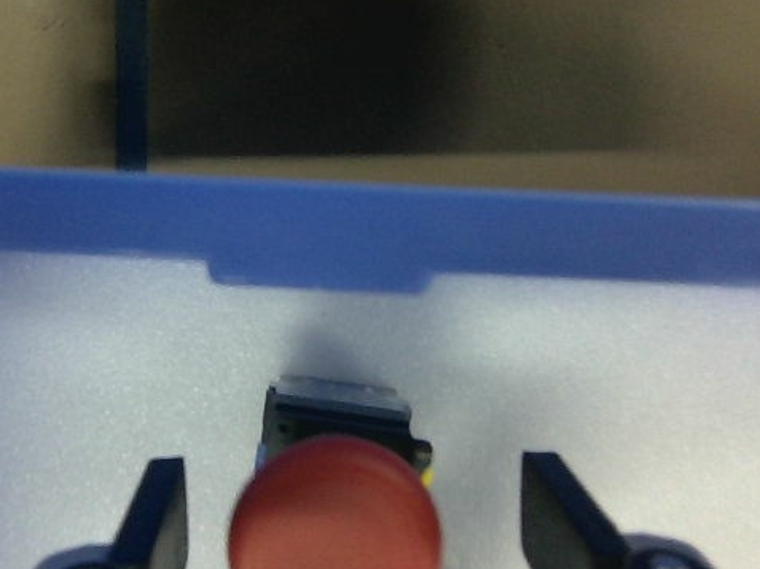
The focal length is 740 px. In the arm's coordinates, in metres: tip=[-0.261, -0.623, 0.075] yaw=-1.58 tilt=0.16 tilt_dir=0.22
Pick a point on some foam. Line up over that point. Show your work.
Foam: at (96, 364)
Where the gripper would land: (352, 491)
Offset right in the picture ≈ -0.071 m
Offset up in the picture ≈ 0.021 m
Picture right, in the arm's axes = (cos(yaw), sin(yaw)) = (cos(-1.58), sin(-1.58)) = (-0.009, -1.000)
Picture up, in the arm's axes = (-sin(yaw), cos(yaw)) = (1.000, -0.009)
Move = offset right × picture right + offset up × picture up = -0.071 × (-0.009, -1.000) + 0.021 × (1.000, -0.009) = (0.022, 0.071) m
Target = tip + move = (-0.261, -0.623) + (0.022, 0.071) = (-0.239, -0.552) m
Distance to move = √(0.022² + 0.071²) = 0.074 m
Lined up already (within 0.02 m)? 0.074 ≥ 0.02, so no
